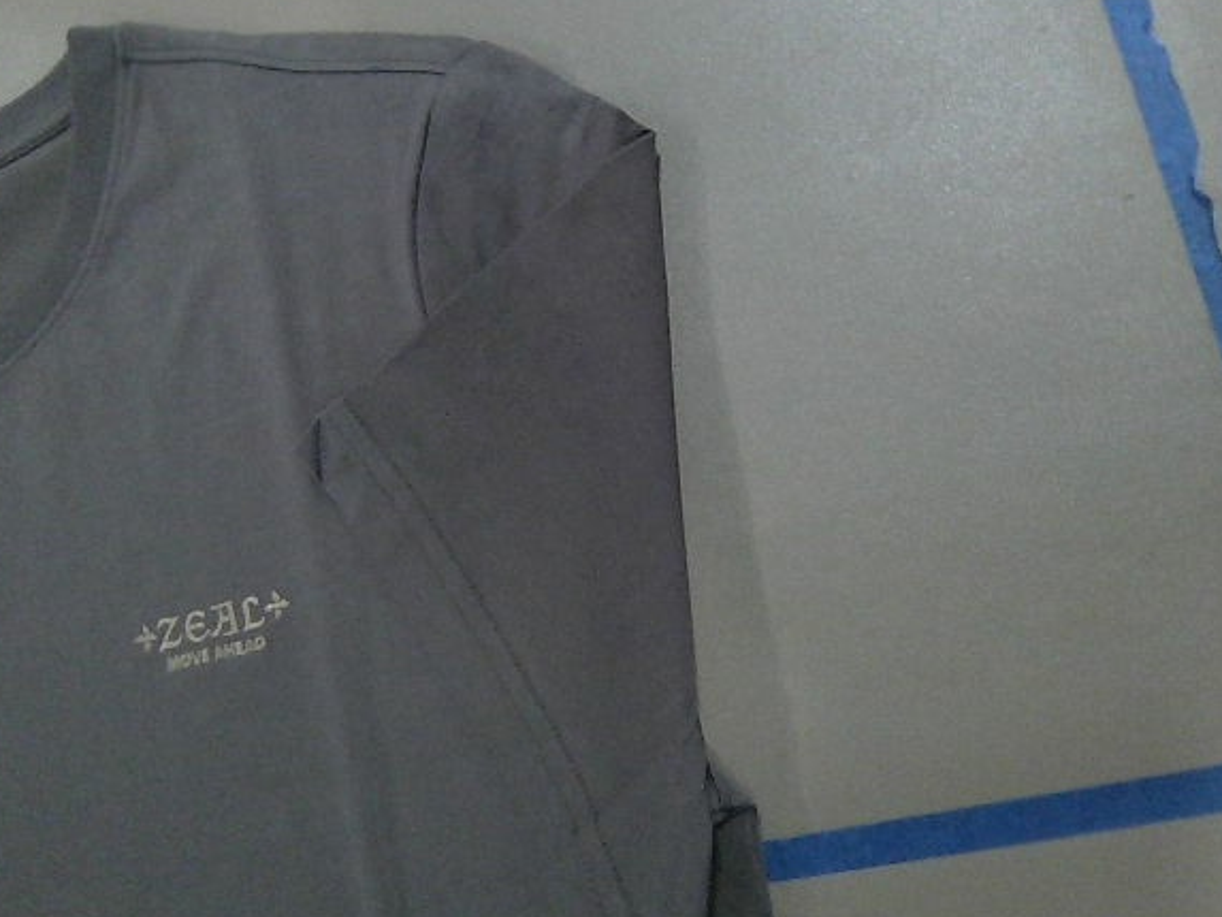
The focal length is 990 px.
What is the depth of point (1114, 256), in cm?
23.9
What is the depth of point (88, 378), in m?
0.322
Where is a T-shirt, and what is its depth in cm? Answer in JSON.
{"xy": [331, 645], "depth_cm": 28.3}
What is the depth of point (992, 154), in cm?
25.1
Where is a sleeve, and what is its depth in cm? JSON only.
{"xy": [519, 416], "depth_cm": 27.6}
